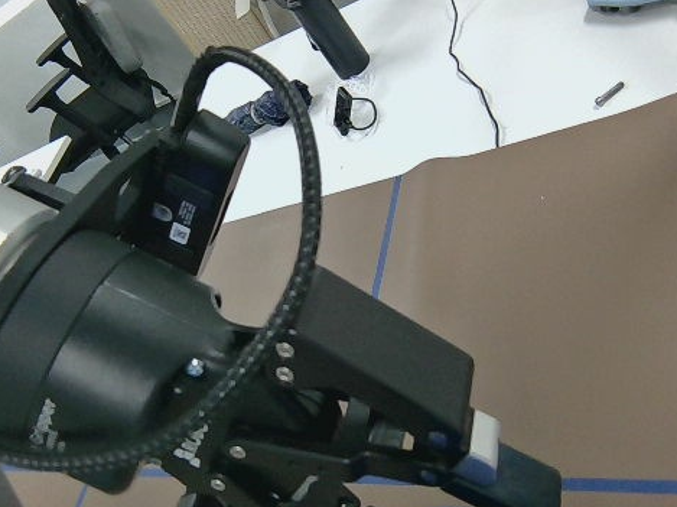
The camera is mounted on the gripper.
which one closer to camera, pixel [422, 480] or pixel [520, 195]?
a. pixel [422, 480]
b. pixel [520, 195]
a
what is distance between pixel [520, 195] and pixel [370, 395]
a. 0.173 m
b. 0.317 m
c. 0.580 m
c
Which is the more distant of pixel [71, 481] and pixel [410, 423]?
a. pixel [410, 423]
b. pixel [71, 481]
b
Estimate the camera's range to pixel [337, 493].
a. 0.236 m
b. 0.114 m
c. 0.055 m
a
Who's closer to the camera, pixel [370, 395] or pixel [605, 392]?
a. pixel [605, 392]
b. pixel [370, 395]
b
